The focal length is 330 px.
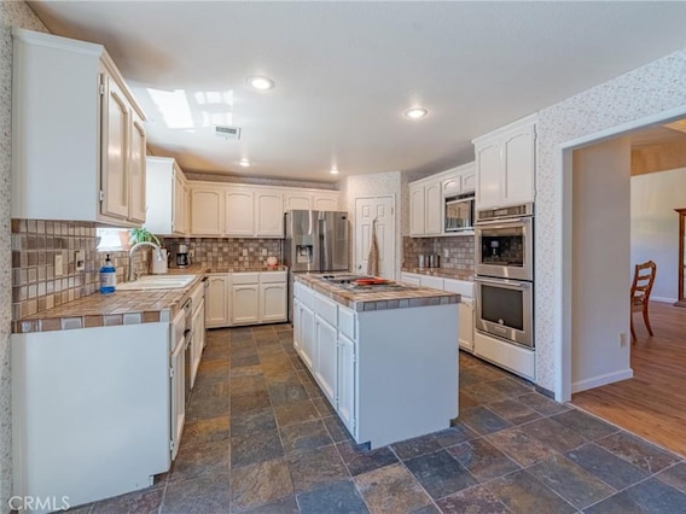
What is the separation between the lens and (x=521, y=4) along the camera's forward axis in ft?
4.76

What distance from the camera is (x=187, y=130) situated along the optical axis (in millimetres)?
3182

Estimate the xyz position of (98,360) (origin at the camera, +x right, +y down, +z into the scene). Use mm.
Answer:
(-1139, 483, 1590)

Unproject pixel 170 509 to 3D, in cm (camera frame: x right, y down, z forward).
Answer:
(-78, 116, 154)

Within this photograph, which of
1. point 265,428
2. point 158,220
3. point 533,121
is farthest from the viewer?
point 158,220

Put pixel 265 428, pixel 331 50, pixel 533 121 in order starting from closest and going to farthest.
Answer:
pixel 331 50
pixel 265 428
pixel 533 121

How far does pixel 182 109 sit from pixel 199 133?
21.8 inches

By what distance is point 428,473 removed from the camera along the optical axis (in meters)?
1.72

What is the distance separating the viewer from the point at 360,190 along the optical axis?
504 centimetres

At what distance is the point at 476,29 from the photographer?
1629 mm

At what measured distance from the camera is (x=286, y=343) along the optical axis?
4008 millimetres

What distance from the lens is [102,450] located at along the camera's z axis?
1604mm

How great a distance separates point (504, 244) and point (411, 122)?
1405 mm

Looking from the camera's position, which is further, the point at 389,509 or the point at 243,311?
the point at 243,311

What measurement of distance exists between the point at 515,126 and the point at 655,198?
6.36 metres

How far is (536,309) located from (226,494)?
8.23ft

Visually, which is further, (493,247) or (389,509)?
(493,247)

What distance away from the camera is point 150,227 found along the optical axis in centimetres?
347

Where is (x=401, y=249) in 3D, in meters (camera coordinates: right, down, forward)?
(0.86, -0.11, 4.70)

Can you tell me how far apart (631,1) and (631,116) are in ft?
2.66

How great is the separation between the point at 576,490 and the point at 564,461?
227 millimetres

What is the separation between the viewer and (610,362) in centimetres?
277

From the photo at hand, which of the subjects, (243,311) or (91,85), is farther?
(243,311)
